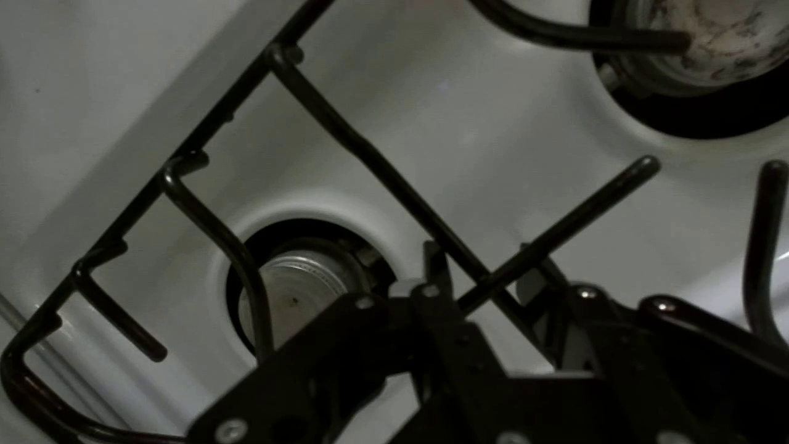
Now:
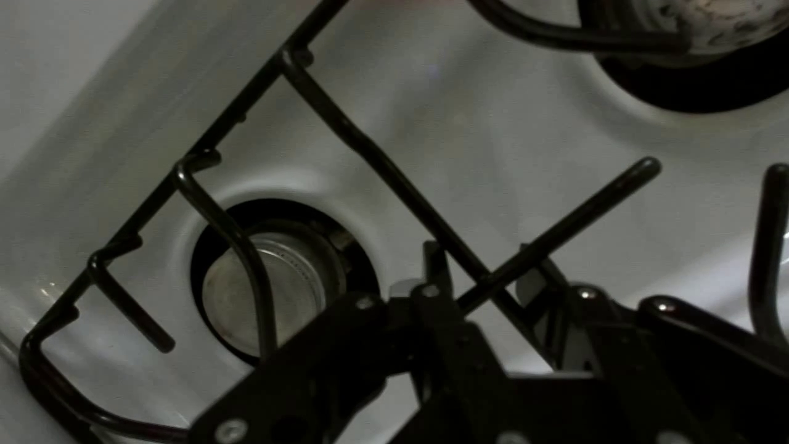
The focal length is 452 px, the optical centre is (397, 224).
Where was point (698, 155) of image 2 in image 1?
[702, 176]
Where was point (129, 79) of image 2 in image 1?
[174, 110]
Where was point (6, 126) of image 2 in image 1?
[60, 154]
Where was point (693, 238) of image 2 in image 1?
[700, 254]
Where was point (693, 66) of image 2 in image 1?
[697, 96]
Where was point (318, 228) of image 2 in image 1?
[345, 245]
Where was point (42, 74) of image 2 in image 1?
[96, 108]
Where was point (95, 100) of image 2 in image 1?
[143, 130]
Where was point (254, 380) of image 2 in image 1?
on the gripper
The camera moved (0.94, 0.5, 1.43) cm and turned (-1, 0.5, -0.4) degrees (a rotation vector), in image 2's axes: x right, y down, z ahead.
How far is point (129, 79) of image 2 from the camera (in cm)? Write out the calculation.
In image 1: (174, 110)
Lens distortion: small
With the camera's turn undone = (174, 110) rotated by (1, -0.5, 0.4) degrees = (169, 99)
Shift in x = 169 - 129 = 40 px
Pixels from centre = 169 - 397 = -228 px
Depth = (focal length × move right - pixels from centre × move ahead) / shift = (452 × 0.94 - (-228) × 1.43) / 40 = (424.88 - (-326.04)) / 40 = 750.92 / 40 = 18.8 cm
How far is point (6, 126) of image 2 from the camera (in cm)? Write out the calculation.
In image 1: (60, 154)
Lens distortion: small
With the camera's turn undone = (60, 154) rotated by (1, -0.5, 0.4) degrees = (53, 143)
Shift in x = 53 - 6 = 47 px
Pixels from centre = 53 - 397 = -344 px
Depth = (focal length × move right - pixels from centre × move ahead) / shift = (452 × 0.94 - (-344) × 1.43) / 47 = (424.88 - (-491.92)) / 47 = 916.8 / 47 = 19.5 cm
